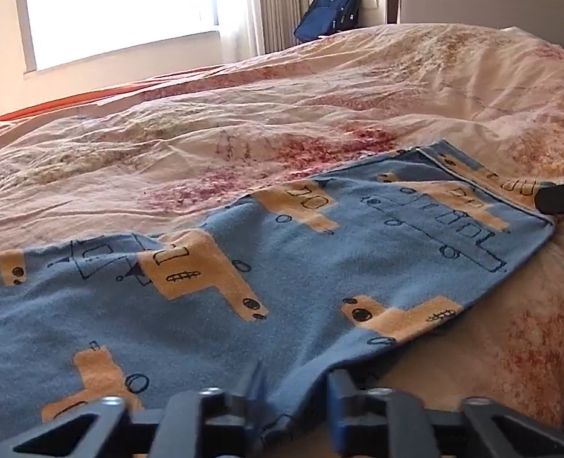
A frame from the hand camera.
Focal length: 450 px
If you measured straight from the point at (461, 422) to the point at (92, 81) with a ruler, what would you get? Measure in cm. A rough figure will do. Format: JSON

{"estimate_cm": 286}

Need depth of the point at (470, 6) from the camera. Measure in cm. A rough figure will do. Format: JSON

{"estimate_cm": 155}

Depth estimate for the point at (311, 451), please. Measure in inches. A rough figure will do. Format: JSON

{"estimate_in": 6}

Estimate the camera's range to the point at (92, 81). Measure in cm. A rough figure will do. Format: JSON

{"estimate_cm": 250}

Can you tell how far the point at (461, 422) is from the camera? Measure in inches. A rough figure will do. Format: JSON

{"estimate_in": 3}

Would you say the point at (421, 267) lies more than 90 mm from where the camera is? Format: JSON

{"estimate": true}

